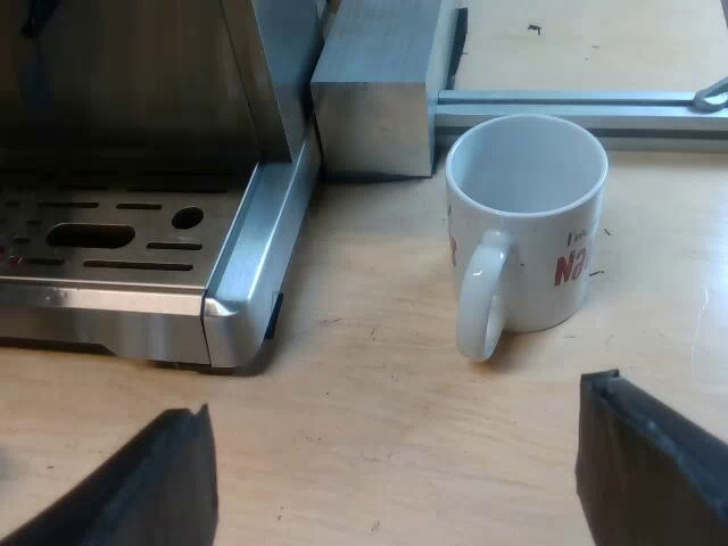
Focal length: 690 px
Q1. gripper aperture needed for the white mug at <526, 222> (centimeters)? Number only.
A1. 7.4

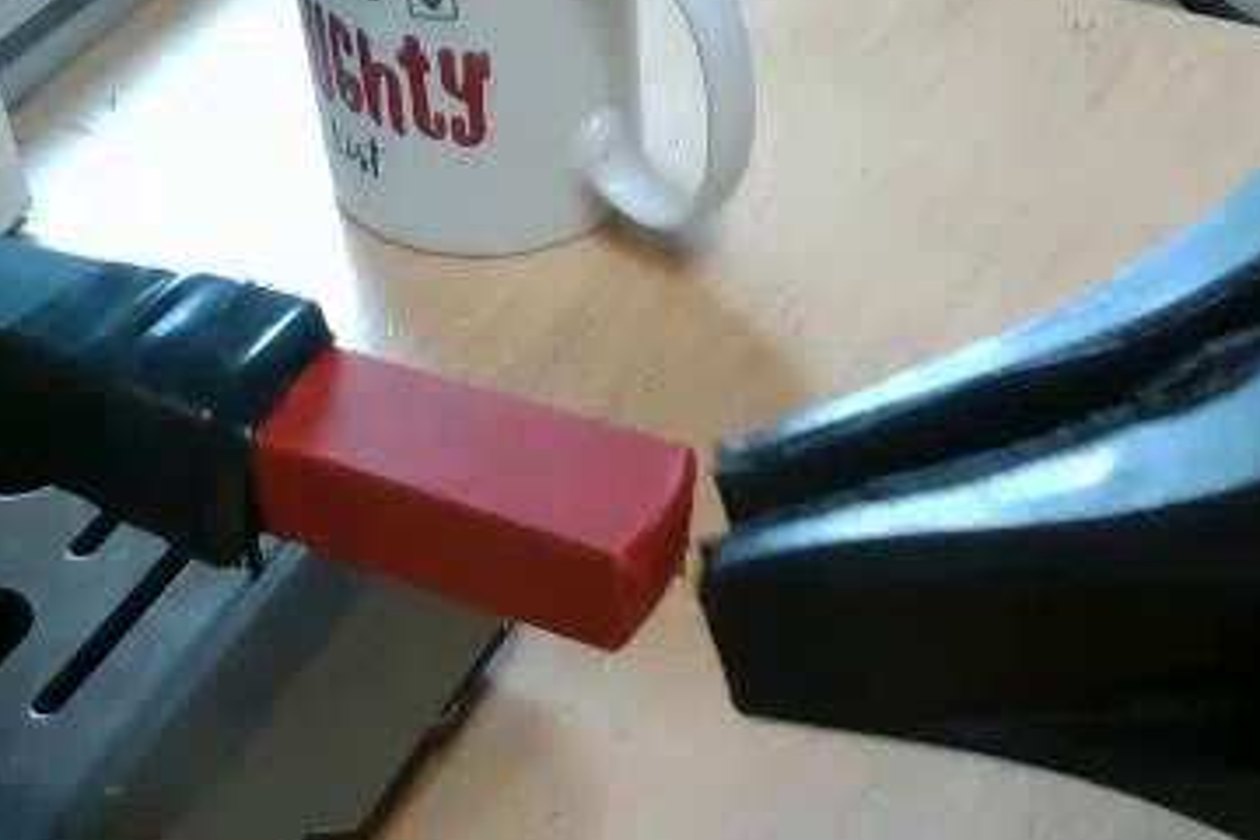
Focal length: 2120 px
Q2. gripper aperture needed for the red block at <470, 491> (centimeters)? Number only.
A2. 2.4

